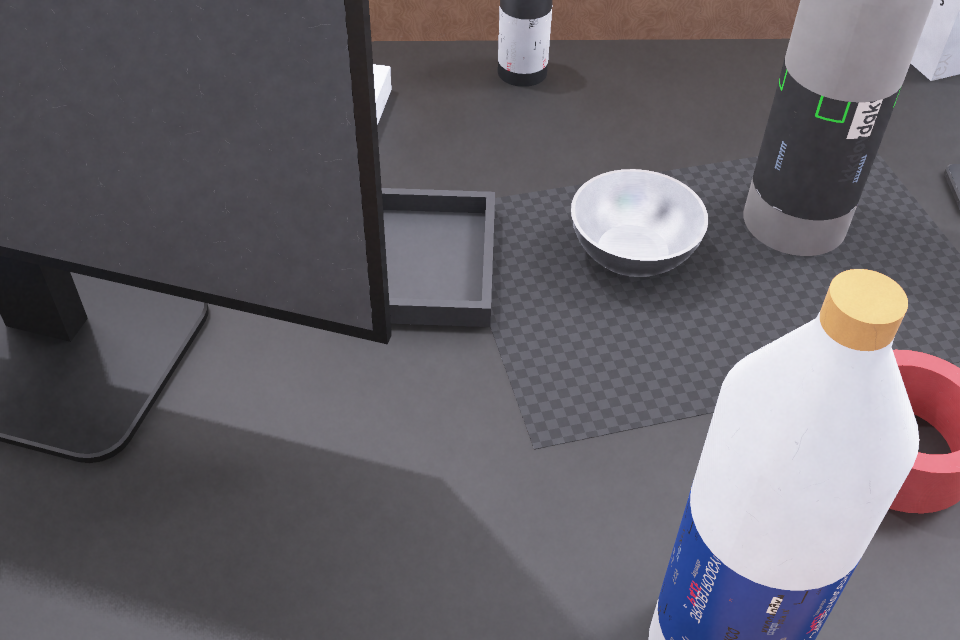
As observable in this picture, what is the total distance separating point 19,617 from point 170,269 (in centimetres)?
23.4

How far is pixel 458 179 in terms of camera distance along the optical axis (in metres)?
0.934

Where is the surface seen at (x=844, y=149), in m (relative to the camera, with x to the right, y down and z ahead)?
(0.276, -0.129, 0.791)

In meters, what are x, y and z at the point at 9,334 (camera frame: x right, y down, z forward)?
(-0.354, 0.011, 0.788)

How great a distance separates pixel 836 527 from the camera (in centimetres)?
45.4

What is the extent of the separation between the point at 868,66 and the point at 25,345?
0.646 m

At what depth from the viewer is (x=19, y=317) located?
780mm

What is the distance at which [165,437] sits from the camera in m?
0.739

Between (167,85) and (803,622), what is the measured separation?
43.1 cm

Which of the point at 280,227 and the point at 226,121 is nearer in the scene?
the point at 226,121

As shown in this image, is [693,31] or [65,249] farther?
[693,31]

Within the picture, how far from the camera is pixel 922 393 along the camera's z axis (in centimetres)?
74.7

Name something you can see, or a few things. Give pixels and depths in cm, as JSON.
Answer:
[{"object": "bowl", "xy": [638, 221], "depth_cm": 88.9}]

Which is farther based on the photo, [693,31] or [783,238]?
[693,31]

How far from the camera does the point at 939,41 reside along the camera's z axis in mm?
1023

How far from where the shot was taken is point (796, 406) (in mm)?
433

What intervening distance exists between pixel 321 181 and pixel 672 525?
12.86 inches

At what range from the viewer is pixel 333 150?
1.829 feet
